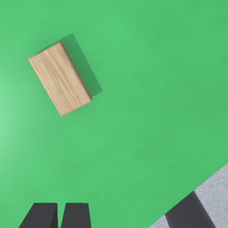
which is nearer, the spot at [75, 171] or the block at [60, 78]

The block at [60, 78] is closer.

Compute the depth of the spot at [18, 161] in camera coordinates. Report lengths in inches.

The camera is 12 inches from the spot at [18, 161].

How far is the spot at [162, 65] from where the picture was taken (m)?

Roughly 0.29 meters from the viewpoint.

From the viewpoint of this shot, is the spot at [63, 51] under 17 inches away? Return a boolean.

true

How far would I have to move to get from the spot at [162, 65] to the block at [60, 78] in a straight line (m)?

Estimated: 0.10 meters.

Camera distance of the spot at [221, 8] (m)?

Maybe 0.28 meters.

